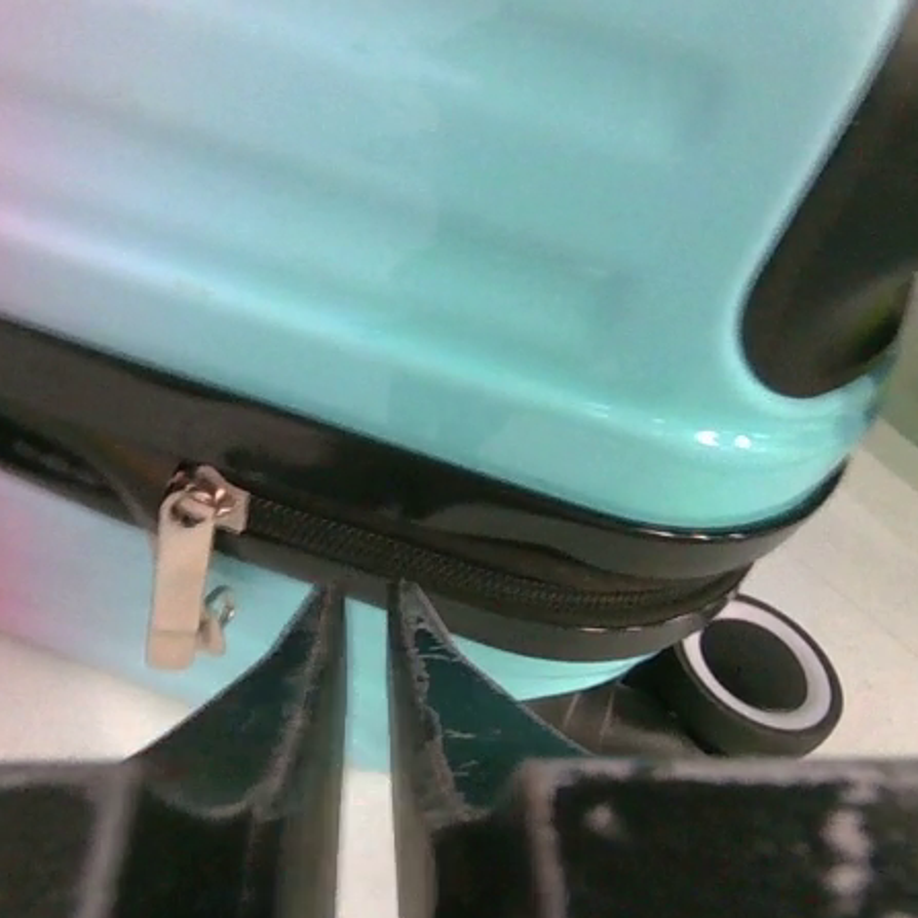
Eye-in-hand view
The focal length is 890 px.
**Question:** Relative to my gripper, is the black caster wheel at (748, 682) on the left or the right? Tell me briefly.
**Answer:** For the black caster wheel at (748, 682), it's right.

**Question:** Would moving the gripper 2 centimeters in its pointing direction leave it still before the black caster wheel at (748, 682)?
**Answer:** yes

